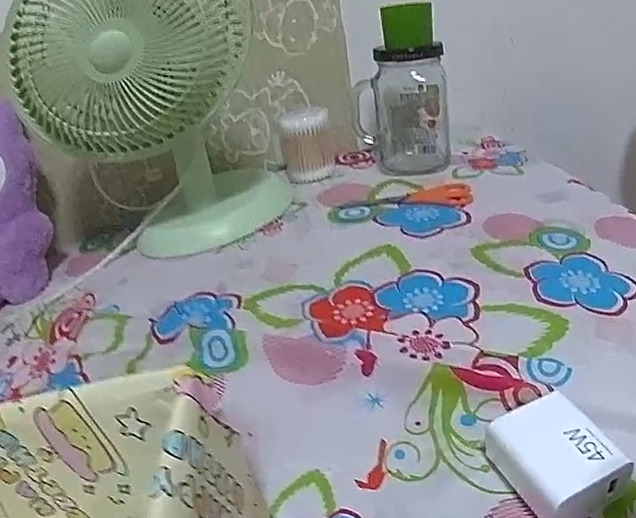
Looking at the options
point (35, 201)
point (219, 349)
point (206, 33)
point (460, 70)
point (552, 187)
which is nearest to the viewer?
point (219, 349)

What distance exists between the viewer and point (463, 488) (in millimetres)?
240

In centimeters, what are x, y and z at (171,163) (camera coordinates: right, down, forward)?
(-17.9, -12.2, 66.4)

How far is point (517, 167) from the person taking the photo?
58.0cm

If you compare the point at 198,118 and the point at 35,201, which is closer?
the point at 198,118

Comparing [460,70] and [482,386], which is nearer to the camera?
[482,386]

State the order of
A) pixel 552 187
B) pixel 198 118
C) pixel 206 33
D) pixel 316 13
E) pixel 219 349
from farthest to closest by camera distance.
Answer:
pixel 316 13, pixel 552 187, pixel 198 118, pixel 206 33, pixel 219 349

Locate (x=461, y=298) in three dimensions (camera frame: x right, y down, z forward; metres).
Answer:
(0.097, 0.026, 0.375)

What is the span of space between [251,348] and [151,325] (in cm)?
9.7

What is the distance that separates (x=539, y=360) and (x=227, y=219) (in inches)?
13.20

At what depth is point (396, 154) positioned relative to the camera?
59.2 cm

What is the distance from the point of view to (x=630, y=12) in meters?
0.710

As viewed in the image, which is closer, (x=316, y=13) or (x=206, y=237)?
(x=206, y=237)

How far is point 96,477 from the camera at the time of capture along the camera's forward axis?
222 mm

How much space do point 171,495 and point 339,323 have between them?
0.231 m

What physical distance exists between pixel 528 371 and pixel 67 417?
0.243 metres

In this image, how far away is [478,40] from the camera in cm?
69.4

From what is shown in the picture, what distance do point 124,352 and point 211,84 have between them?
0.720ft

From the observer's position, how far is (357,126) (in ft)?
2.322

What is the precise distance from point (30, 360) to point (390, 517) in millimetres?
357

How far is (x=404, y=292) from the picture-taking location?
39.6 centimetres

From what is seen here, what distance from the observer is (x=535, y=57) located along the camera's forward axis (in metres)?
0.719

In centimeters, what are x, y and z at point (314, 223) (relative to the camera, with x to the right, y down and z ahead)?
(-0.4, -3.3, 53.2)
